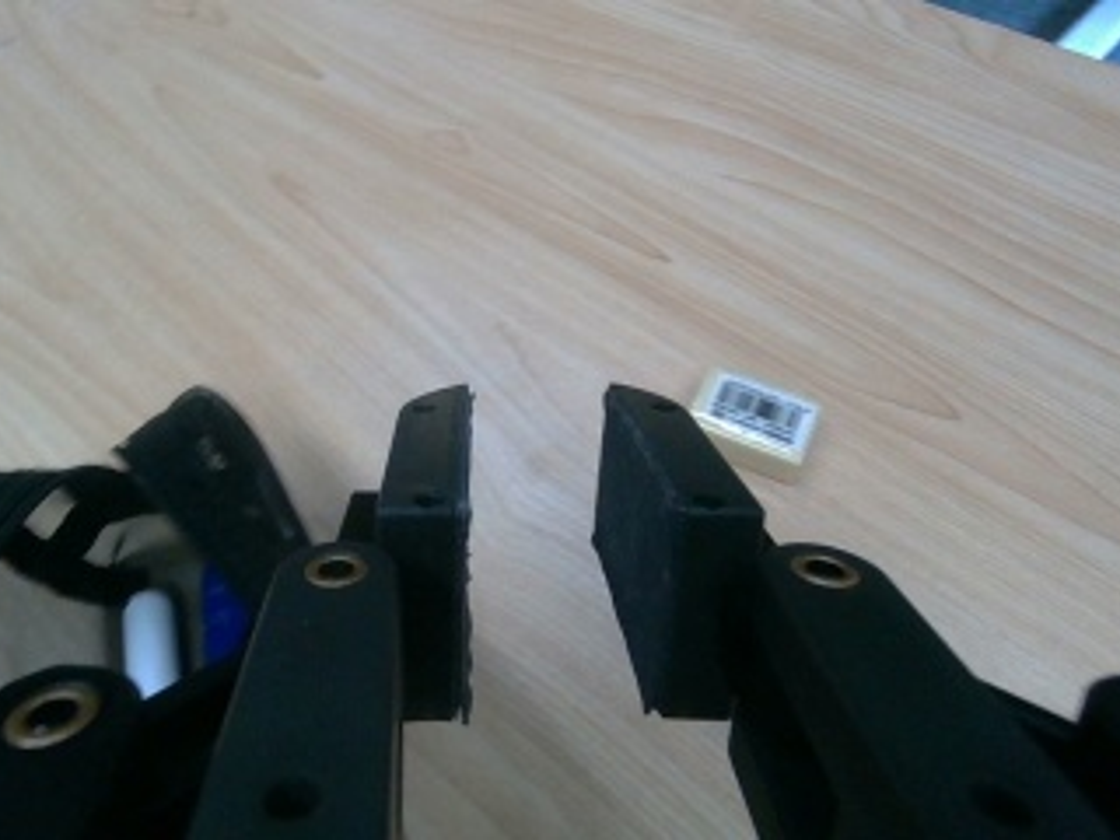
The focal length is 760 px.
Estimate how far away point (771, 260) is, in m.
0.253
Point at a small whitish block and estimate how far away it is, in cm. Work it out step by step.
Location: (757, 421)
Opposite edges: (695, 406), (808, 443)
Apparent size = √((808 - 695)² + (443 - 406)²) = 119 px
Real size ≈ 3.1 cm
Depth = focal length · real size / apparent size = 760 · 3.1 / 119 = 19.8 cm
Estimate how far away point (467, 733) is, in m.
0.183
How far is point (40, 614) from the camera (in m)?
0.200
